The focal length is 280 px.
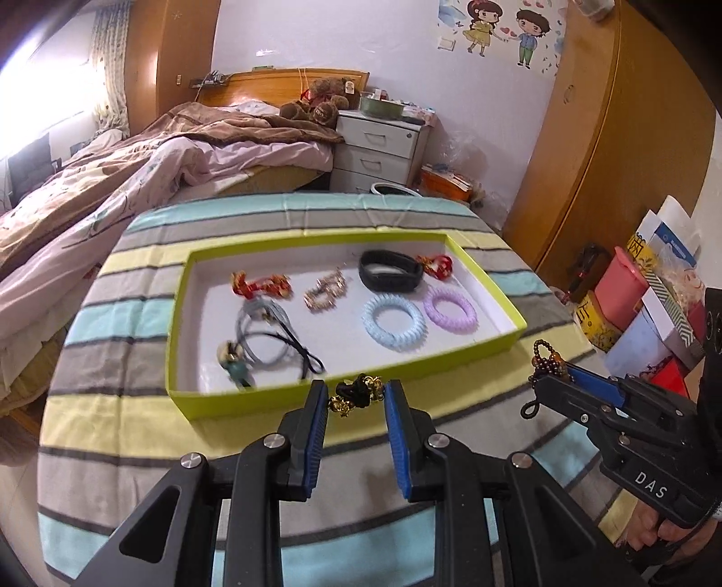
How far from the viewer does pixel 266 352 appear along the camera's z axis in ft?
0.64

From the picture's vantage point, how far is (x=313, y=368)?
0.19 meters

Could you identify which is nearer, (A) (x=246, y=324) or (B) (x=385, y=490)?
(B) (x=385, y=490)

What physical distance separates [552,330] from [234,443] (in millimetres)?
334

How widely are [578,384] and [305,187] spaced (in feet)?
4.33

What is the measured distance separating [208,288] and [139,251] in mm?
142

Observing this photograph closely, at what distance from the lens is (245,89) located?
1.39 m

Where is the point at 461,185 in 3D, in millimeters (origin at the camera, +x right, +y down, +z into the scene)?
(567, -712, 1322)

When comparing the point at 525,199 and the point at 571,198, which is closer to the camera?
the point at 571,198

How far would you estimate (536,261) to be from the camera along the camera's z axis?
2.885 feet

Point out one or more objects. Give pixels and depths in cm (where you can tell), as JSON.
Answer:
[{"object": "black-and-gold charm bracelet", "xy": [357, 393]}, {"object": "green tray", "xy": [512, 337], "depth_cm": 21.4}, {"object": "gold link bracelet", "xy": [325, 291]}, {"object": "red-gold ornament", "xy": [260, 286], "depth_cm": 23.4}, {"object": "purple coil band", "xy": [450, 309]}, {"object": "blue coil band", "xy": [394, 322]}]

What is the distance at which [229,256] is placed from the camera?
0.24 metres

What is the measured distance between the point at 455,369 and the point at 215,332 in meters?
0.20

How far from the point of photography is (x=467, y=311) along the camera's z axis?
0.26m

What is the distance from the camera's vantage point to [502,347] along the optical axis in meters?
0.22

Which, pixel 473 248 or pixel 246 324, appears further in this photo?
pixel 473 248

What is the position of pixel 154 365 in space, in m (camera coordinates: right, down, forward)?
(-0.154, 0.037, 0.166)

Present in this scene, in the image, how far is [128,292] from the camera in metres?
0.21
